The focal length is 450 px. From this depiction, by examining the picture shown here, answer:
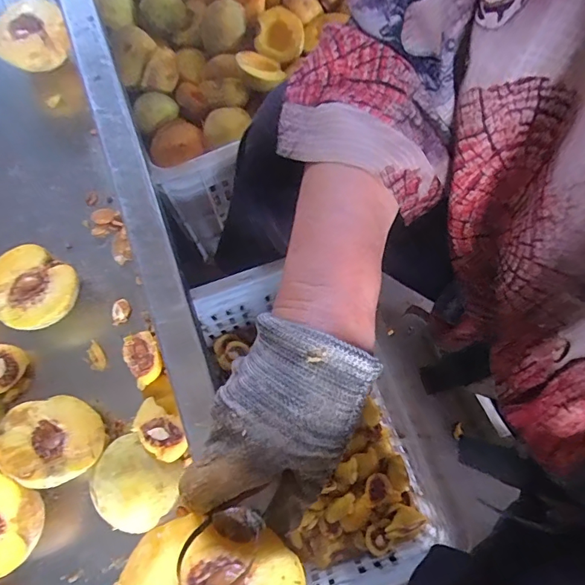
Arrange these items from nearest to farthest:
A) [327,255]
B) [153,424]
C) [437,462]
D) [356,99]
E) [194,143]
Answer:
[327,255], [356,99], [153,424], [437,462], [194,143]

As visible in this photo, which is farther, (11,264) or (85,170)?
(85,170)

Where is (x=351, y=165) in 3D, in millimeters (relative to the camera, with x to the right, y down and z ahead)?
(32, -68, 251)

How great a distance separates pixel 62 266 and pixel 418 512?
0.436 metres

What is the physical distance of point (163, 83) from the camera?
0.609m

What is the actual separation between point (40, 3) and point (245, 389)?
405 mm

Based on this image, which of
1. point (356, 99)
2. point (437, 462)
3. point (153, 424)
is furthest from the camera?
point (437, 462)

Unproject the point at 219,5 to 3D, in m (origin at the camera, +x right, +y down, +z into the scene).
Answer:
(-0.091, -0.356, 0.597)

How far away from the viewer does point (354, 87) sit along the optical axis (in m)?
0.258

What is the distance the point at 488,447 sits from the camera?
42.6 centimetres

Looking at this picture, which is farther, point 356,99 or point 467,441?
point 467,441

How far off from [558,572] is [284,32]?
2.054 feet

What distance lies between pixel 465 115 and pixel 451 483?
33.6cm

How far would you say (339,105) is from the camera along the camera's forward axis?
26.0 cm

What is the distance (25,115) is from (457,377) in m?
0.497

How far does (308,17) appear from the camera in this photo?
2.080 ft

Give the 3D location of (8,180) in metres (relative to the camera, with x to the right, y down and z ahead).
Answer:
(-0.240, -0.093, 0.388)

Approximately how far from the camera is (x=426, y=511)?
0.478 metres

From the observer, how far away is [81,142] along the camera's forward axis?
0.402 m

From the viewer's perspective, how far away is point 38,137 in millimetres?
409

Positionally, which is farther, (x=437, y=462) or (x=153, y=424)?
(x=437, y=462)

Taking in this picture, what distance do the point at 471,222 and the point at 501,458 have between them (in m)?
0.253

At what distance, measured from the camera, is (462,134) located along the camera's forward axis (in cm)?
25.4
